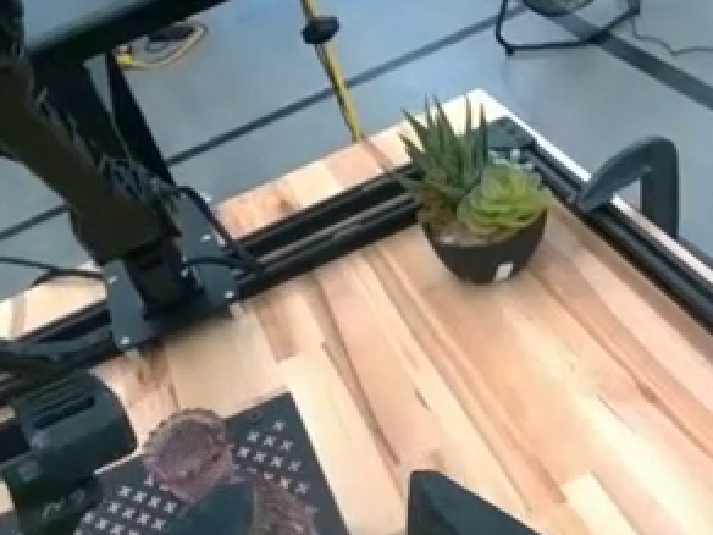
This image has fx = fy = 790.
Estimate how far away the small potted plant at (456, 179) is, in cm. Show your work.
Real span ≈ 16.5 cm
Edges: (405, 117), (524, 262)
Apparent span = √((524 − 405)² + (262 − 117)²) = 188 px
Distance from the camera = focal length × real span / apparent span = 790 × 16.5 / 188 = 69.3 cm
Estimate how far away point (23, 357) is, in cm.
75.0
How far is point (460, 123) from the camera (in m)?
0.777
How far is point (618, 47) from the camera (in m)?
2.500
